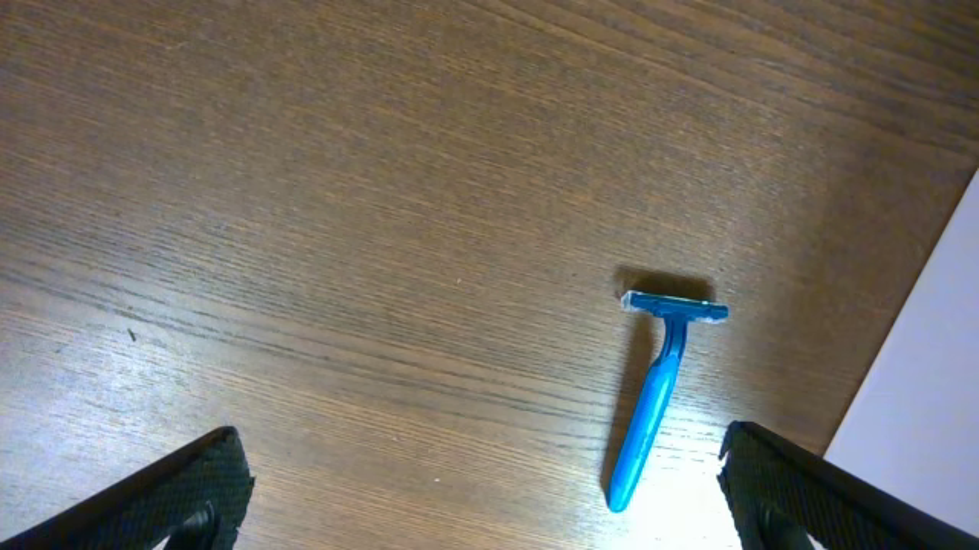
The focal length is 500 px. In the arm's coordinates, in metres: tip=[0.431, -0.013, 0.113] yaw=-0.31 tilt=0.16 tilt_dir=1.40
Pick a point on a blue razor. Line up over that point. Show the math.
Blue razor: pixel (678, 310)
Going straight down, the gripper lands at: (495, 270)
Gap right in the image ≈ 0.075 m
Gap up in the image ≈ -0.013 m
Image right, in the arm's axes = (cos(yaw), sin(yaw)) = (cos(-0.31), sin(-0.31)) = (0.952, -0.305)
Image up, in the arm's axes = (-sin(yaw), cos(yaw)) = (0.305, 0.952)
Move = gap right × image right + gap up × image up = 0.075 × (0.952, -0.305) + (-0.013) × (0.305, 0.952) = (0.067, -0.035) m
Target = tip + move = (0.431, -0.013) + (0.067, -0.035) = (0.498, -0.048) m
Distance to move = √(0.067² + (-0.035)²) = 0.076 m
Lined up before the move (within 0.02 m)? 0.076 ≥ 0.02, so no
